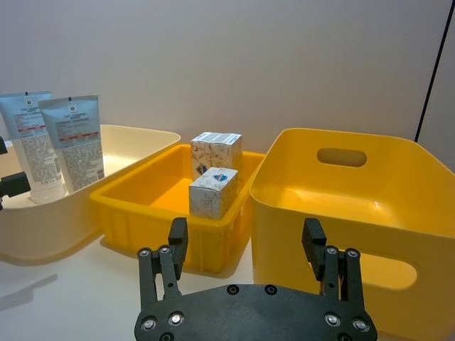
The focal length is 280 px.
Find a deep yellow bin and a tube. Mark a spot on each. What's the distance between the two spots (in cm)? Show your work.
Deep yellow bin: at (379, 195), depth ≈ 47.5 cm
Tube: at (72, 118), depth ≈ 37.1 cm
Offset in the image plane ≈ 48.1 cm
Depth offset = 47.5 − 37.1 = 10.4 cm
Distance = √(offset in the image plane² + depth offset²) = √(48.1² + 10.4²) = 49.2 cm
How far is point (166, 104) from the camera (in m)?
0.577
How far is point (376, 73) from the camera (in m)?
0.428
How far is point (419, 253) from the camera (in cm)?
20.1
